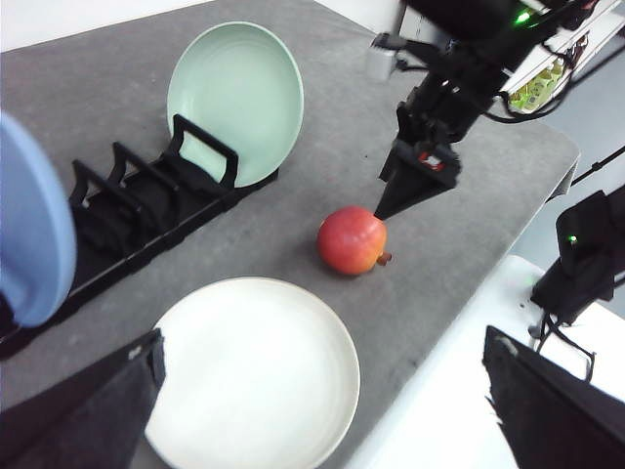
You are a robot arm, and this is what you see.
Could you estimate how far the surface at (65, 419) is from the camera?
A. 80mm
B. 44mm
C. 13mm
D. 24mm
A
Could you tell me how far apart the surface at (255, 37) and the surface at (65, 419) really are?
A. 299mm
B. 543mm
B
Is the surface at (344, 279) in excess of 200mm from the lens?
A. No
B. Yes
B
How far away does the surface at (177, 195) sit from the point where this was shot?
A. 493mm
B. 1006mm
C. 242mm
A
